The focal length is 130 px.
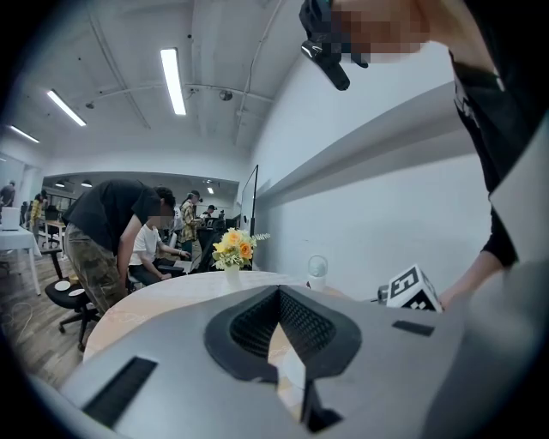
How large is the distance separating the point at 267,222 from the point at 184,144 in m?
3.038

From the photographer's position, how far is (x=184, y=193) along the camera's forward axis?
146.47 inches

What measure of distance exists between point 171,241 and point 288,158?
6.937ft

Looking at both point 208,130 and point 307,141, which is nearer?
point 307,141

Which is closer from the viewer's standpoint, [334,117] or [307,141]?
[334,117]

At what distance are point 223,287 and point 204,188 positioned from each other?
452.3 centimetres

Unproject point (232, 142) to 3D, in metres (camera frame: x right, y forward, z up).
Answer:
(-1.151, 3.070, 2.095)

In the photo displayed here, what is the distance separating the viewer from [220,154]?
2966 mm

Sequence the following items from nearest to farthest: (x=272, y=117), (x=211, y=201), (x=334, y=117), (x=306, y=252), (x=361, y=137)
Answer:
(x=361, y=137) < (x=334, y=117) < (x=306, y=252) < (x=272, y=117) < (x=211, y=201)

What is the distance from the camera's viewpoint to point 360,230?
55.9 cm

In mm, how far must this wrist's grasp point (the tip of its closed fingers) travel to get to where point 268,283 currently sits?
675

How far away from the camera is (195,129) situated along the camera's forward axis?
263.4 centimetres

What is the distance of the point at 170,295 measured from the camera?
16.71 inches

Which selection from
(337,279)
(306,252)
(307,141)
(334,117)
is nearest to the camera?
(334,117)

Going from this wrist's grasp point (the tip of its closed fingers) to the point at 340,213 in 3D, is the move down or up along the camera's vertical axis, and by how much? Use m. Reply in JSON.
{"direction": "up", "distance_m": 0.096}

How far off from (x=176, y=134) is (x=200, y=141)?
709mm

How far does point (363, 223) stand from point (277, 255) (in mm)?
1039

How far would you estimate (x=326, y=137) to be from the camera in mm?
572

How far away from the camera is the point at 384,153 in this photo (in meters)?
0.439

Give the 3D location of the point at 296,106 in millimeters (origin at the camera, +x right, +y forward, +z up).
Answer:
(179, 901, 992)

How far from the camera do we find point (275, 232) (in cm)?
153.3

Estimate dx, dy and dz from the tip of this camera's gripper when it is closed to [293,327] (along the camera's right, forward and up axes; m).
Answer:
(0.005, -0.033, -0.024)

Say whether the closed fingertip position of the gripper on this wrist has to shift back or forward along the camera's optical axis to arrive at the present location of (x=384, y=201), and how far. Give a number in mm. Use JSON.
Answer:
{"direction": "forward", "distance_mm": 344}

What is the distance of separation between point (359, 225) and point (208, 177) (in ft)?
10.815

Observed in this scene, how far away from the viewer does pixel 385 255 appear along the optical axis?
43.2 cm

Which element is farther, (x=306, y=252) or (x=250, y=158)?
(x=250, y=158)

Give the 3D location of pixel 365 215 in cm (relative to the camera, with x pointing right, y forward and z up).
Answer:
(42.5, 53.8, 2.3)
